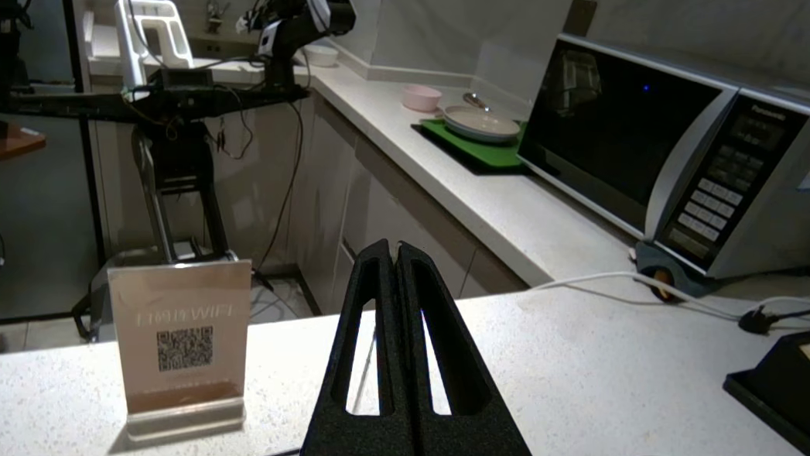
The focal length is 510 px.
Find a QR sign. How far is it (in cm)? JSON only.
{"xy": [185, 345], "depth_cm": 41.0}
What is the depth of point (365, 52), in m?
1.637
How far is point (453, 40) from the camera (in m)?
1.646
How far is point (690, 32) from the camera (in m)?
1.079
